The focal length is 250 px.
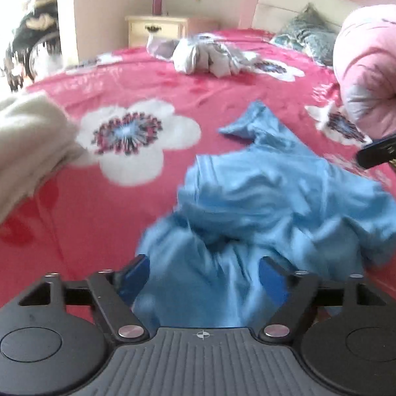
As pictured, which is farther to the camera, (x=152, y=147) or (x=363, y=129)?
(x=363, y=129)

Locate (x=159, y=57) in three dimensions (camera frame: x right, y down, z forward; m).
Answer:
(-0.125, -0.441, 0.680)

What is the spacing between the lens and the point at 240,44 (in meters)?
0.930

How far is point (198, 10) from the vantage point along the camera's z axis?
1.421 m

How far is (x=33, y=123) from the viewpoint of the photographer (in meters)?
0.254

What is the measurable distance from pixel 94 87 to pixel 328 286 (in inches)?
23.59

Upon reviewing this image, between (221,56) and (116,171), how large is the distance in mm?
476

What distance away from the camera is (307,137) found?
417 mm

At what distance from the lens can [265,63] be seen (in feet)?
2.408

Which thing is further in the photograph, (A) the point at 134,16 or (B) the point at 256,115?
(A) the point at 134,16

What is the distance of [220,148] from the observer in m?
0.365

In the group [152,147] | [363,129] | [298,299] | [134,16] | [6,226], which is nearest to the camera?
[298,299]

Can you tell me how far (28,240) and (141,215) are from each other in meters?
0.145

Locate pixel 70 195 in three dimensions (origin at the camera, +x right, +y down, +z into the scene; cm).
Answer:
(-16.6, -0.4, 29.0)

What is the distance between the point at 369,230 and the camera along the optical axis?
213 millimetres

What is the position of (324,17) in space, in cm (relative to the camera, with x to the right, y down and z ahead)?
(67.2, -98.9, 94.0)

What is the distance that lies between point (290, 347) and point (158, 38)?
84.6cm

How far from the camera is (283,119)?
0.452 meters

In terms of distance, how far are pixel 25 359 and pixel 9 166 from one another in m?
0.293

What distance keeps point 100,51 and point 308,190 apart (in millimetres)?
1785

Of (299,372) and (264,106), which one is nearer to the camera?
(299,372)

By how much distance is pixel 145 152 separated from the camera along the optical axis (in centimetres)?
35.0

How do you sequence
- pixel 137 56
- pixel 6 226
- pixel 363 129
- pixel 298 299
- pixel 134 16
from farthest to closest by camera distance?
pixel 134 16 > pixel 137 56 > pixel 363 129 > pixel 6 226 > pixel 298 299
